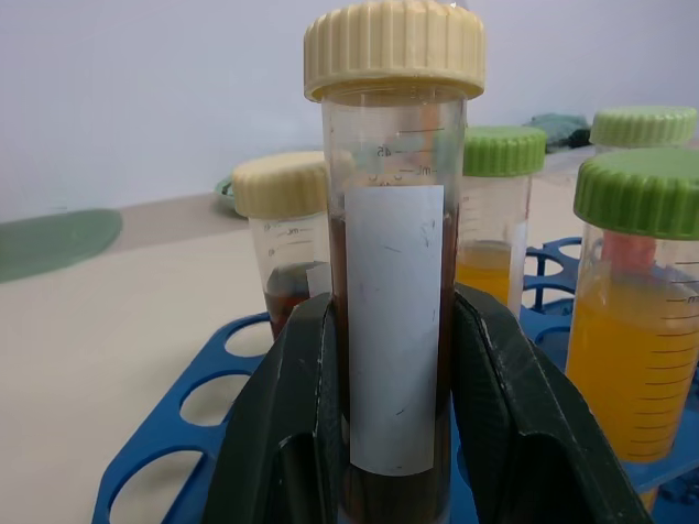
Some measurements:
1. Can you tell me whether the spot at [491, 264] or the pale yellow cap near [394, 51] is closer to the camera?
the pale yellow cap near [394, 51]
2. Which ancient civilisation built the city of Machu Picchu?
Machu Picchu was built by the Inca civilisation.
3. Next: the spot at [449, 282] or the spot at [519, 205], which is closer to the camera?
the spot at [449, 282]
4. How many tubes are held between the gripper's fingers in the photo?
One tube
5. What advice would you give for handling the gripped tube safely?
Keep it upright and grip it gently.
6. Tell me how far into the scene the spot at [434, 353] sits, measured from the camera. Use m.
about 0.080 m
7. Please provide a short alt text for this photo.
A black gripper holds a capped, labelled tube above a blue rack, with other capped tubes nearby.
8. Tell me which of the spot at [437, 73] and the spot at [516, 302] sits nearer to the lens.
the spot at [437, 73]
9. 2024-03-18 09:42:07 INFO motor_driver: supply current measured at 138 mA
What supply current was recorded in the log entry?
138 mA
